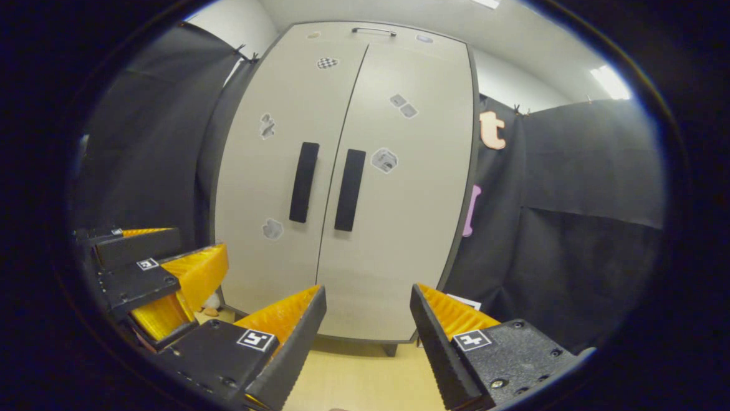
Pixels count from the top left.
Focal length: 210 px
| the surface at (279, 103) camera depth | 29 cm |
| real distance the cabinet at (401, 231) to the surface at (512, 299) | 108 cm |
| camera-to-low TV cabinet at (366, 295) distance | not in this picture |
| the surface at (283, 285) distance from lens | 31 cm |
